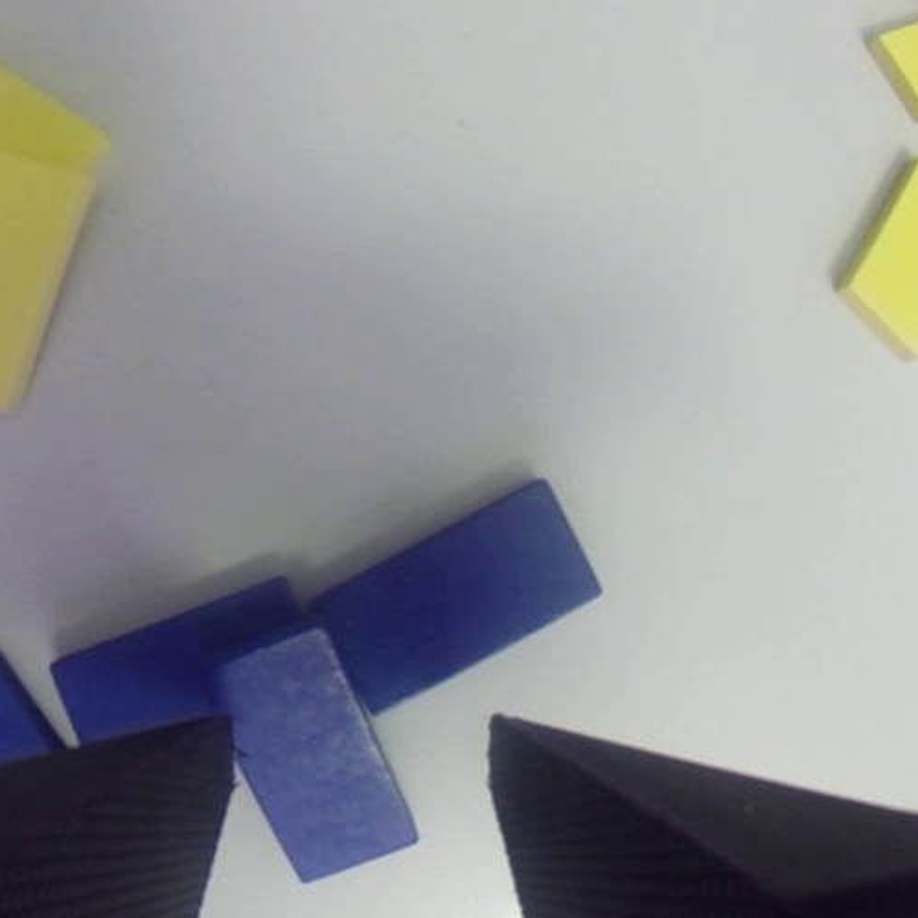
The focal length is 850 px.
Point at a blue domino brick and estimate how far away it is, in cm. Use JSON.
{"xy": [490, 578], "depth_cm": 13.1}
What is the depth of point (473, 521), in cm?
13.1
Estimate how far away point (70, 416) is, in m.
0.135
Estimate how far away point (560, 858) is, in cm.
10.1
